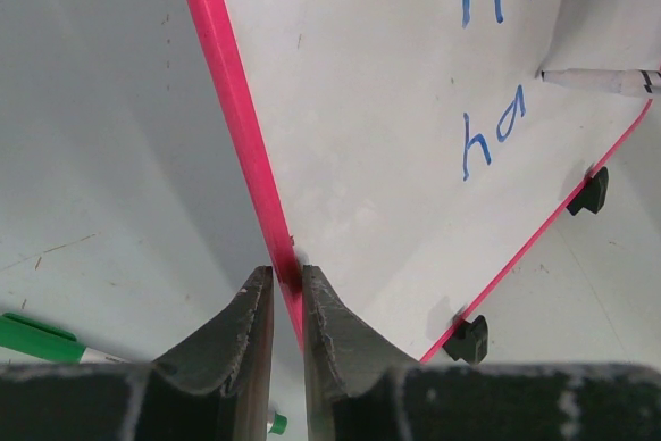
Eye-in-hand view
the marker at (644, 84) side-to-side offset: right by 14 cm
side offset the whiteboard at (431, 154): right by 5 cm
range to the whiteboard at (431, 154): 17 cm
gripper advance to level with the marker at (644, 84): 7 cm
